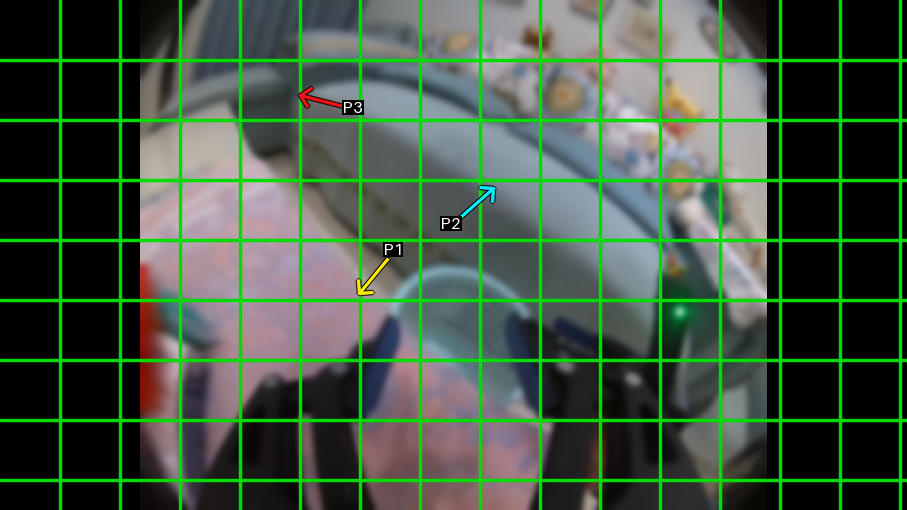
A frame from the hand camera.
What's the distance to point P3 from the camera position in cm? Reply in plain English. Close to 63.1 cm.
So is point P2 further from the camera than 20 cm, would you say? Yep.
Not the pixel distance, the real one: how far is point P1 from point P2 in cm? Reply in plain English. Straight line: 32.6 cm.
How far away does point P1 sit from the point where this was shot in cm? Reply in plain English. 18.6 cm.
